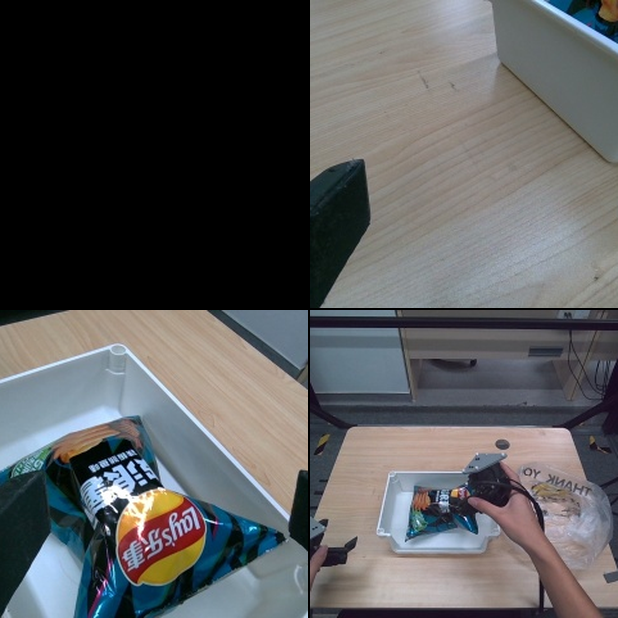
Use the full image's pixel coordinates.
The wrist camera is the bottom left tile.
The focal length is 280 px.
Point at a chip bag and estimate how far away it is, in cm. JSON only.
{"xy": [131, 527], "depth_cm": 16.1}
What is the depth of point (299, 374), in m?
1.350
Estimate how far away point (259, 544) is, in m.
0.198
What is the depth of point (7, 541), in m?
0.070
